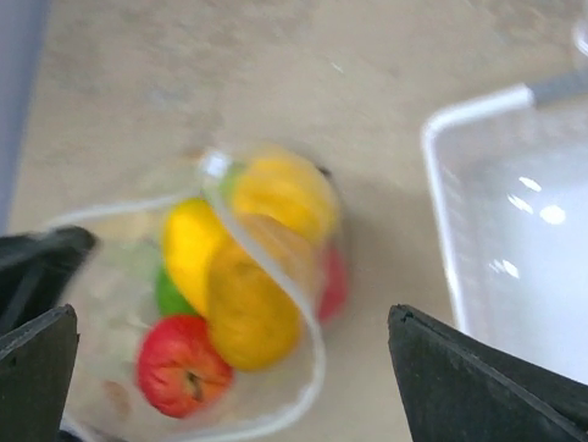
- If this photo were rotated a quarter turn clockwise, would the red apple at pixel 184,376 end up below or above the wrinkled yellow-orange fruit at pixel 284,192?
= above
- If the wrinkled yellow-orange fruit at pixel 284,192 were moved halfway toward the red apple, would it then be left of the red apple in the camera's view?
= no
